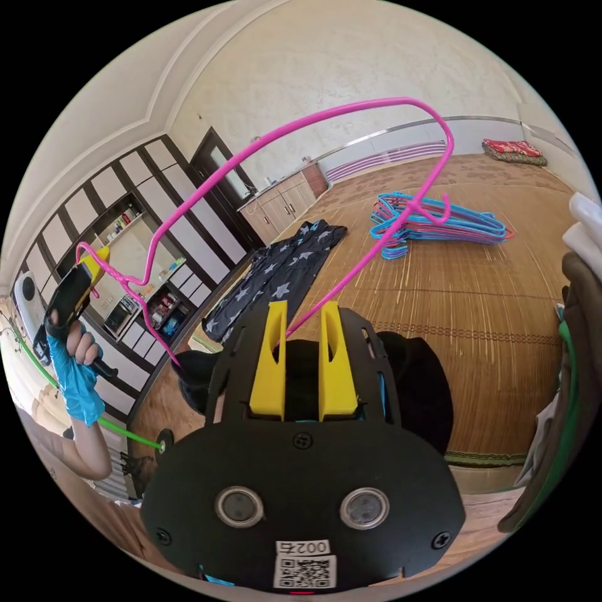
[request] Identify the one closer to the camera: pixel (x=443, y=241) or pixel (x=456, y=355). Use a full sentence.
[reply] Between pixel (x=443, y=241) and pixel (x=456, y=355), the one more in the foreground is pixel (x=456, y=355).
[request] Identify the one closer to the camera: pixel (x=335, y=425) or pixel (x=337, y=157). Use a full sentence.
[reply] Between pixel (x=335, y=425) and pixel (x=337, y=157), the one more in the foreground is pixel (x=335, y=425).
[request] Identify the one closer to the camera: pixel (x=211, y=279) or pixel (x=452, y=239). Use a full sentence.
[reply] Between pixel (x=211, y=279) and pixel (x=452, y=239), the one more in the foreground is pixel (x=452, y=239).
